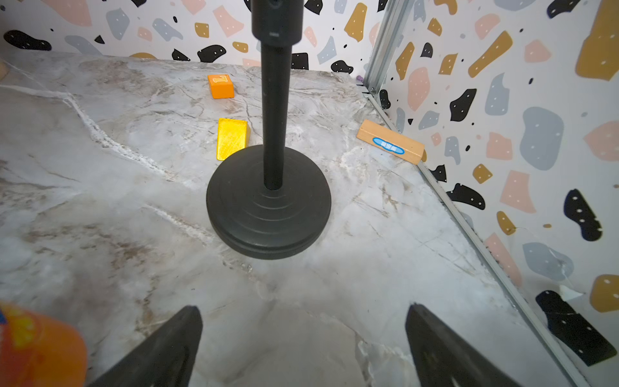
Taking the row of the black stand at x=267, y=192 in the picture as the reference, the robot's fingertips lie below it.
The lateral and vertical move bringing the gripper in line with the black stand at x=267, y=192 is 3.4 cm to the left and 0.4 cm up.
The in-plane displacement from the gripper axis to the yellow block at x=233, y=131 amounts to 7.8 cm to the left and 3.9 cm up.
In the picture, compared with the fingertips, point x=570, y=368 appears lower.
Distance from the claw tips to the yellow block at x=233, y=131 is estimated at 19.1 cm.
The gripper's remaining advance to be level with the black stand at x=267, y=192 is 10.4 cm.
